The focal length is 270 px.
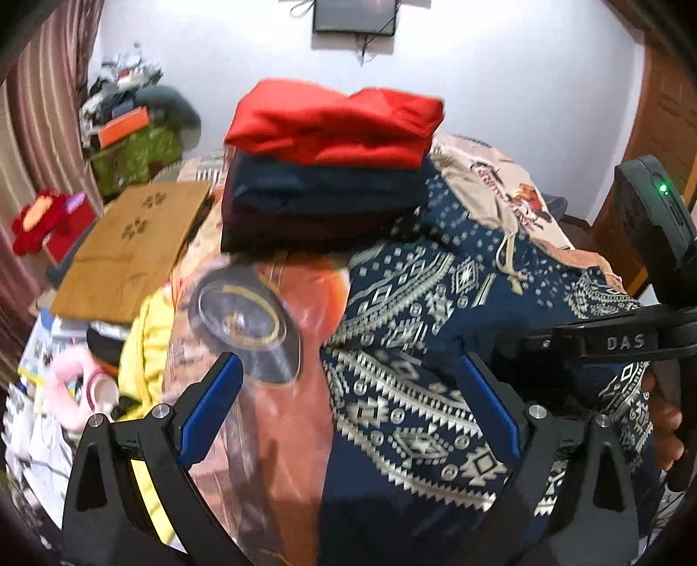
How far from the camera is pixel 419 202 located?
0.327 meters

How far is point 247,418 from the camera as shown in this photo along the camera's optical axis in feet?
0.657

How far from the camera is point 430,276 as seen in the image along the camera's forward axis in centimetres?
30.1

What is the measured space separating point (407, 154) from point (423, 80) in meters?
1.277

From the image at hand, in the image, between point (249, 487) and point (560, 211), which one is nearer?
point (249, 487)

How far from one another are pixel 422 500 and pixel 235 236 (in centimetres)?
35.5

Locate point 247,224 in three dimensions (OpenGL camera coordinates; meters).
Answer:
(-0.118, 0.066, -0.287)

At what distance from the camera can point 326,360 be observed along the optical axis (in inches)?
10.02

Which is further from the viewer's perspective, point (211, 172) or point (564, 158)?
point (564, 158)

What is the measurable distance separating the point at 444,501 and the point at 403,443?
0.060 metres

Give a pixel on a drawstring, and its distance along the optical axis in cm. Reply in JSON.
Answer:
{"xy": [515, 276], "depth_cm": 32.9}

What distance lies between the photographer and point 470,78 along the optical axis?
102.9cm

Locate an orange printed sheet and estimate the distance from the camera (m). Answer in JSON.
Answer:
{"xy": [287, 413], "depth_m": 0.214}

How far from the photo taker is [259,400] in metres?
0.216

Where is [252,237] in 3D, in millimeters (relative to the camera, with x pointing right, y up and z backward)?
(-125, 55, -322)

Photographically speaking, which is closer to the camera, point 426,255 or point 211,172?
point 426,255

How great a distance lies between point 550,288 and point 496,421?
0.362 meters

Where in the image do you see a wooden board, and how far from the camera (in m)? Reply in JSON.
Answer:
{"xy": [130, 248], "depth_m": 0.447}

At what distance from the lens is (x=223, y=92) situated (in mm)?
1097

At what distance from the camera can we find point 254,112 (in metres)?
0.210
